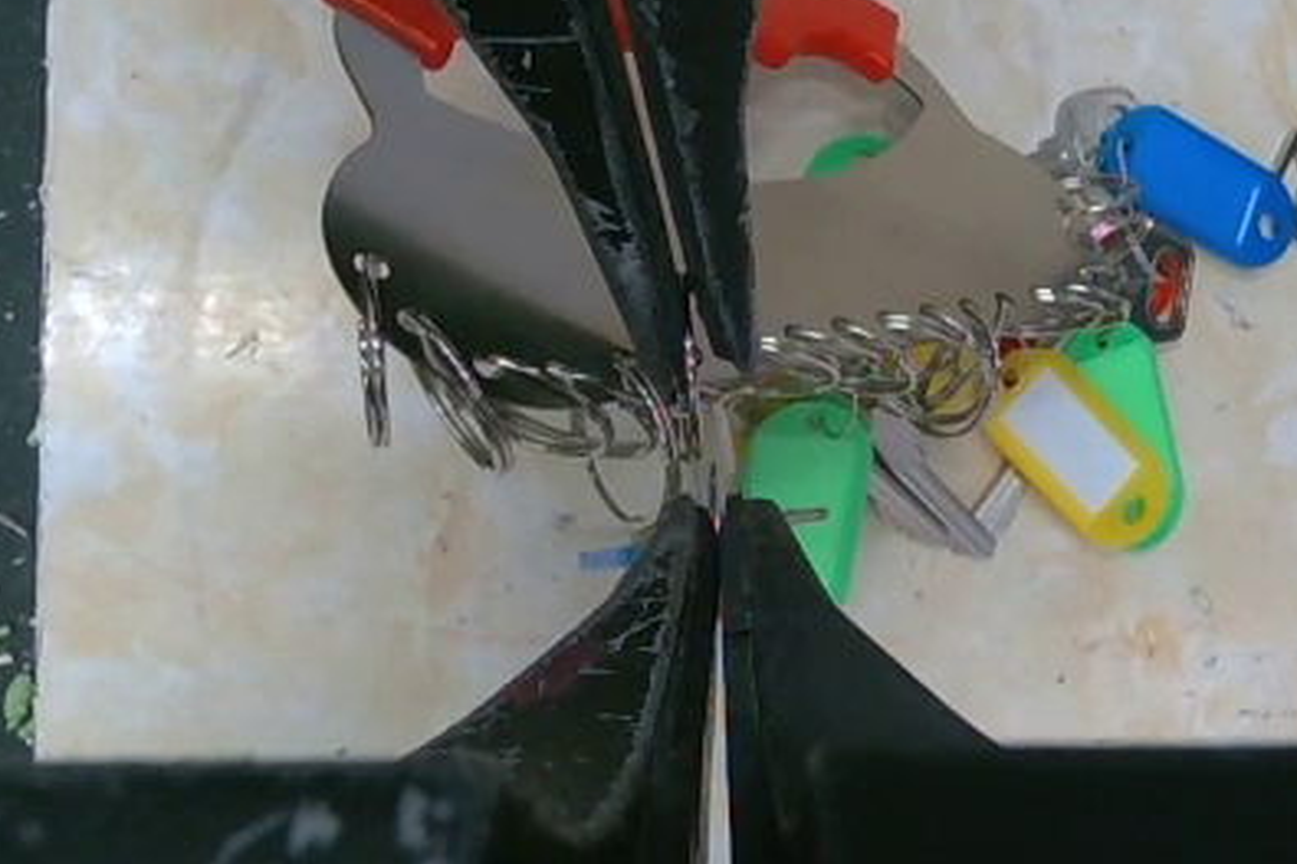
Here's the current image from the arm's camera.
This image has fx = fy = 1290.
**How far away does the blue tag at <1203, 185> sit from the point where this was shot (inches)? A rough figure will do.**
Depth: 10 inches.

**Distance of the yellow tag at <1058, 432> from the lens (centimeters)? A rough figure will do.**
The depth is 26 centimeters.

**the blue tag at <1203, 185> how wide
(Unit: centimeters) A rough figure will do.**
roughly 2 centimeters

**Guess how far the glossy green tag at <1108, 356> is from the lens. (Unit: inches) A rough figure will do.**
That's 10 inches.

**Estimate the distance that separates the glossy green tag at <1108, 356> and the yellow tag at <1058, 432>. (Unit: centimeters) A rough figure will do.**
Roughly 2 centimeters in a straight line.

